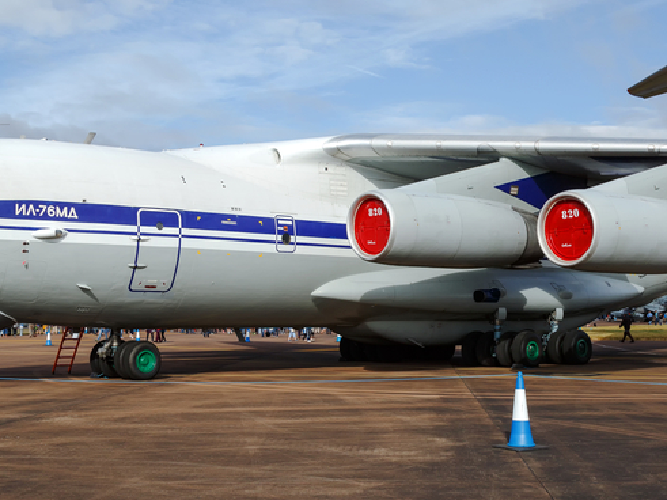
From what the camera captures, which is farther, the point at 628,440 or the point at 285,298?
the point at 285,298

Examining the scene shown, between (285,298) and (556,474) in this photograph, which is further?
(285,298)

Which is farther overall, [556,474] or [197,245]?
[197,245]

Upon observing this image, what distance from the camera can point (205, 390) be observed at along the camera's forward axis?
10879 millimetres

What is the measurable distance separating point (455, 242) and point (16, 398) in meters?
5.95

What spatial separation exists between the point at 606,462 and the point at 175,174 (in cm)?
806

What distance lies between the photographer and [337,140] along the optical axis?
45.0 feet

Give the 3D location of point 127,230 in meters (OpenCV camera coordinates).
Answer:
(-2.69, -0.26, 11.55)

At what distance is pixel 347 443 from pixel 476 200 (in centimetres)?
683

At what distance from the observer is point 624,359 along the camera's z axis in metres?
16.9

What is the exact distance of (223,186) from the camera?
12.7m

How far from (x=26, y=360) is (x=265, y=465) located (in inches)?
602

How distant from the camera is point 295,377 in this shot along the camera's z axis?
13.1 meters

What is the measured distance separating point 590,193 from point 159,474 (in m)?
8.24

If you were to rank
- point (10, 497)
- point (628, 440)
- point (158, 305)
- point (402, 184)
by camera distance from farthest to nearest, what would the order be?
point (402, 184)
point (158, 305)
point (628, 440)
point (10, 497)

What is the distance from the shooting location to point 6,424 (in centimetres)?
815

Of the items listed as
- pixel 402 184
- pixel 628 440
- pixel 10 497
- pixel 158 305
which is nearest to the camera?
pixel 10 497

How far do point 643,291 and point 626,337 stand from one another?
16.4m

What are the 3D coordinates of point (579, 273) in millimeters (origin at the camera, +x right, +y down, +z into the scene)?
(4382, 423, 15452)

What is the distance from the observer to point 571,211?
12103 mm

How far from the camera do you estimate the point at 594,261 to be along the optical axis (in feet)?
38.0

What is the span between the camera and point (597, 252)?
37.7 ft

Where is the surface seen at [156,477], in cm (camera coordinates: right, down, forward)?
(-111, 143, 566)
